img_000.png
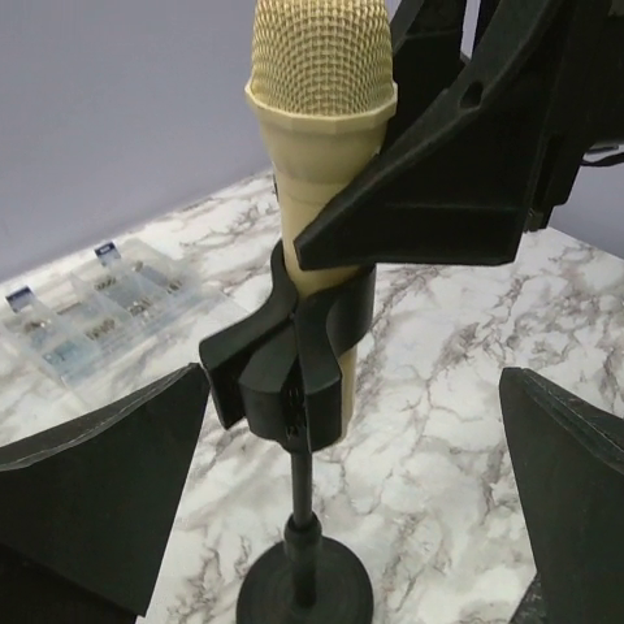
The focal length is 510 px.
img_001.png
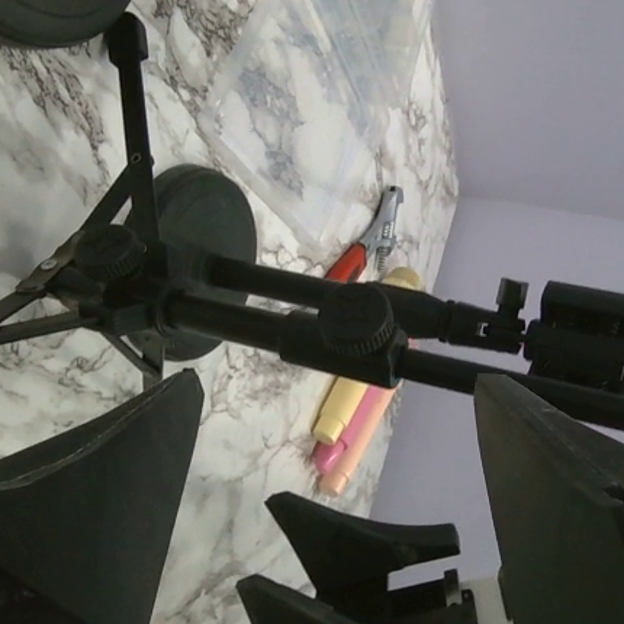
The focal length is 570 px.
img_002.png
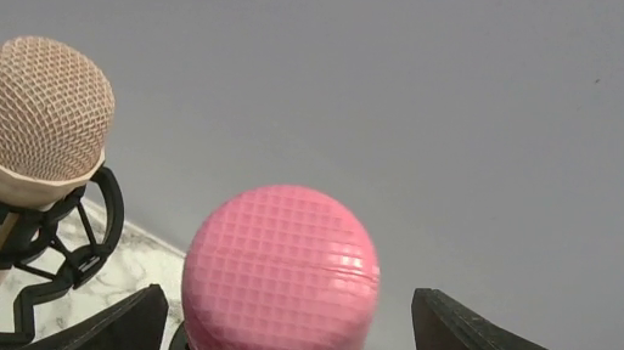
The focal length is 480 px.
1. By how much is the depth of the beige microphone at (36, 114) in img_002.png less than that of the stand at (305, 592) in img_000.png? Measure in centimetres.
23.1 cm
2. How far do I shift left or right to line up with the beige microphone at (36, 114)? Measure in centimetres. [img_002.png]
8.1 cm left
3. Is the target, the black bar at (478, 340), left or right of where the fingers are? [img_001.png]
right
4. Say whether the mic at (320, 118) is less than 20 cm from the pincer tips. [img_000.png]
yes
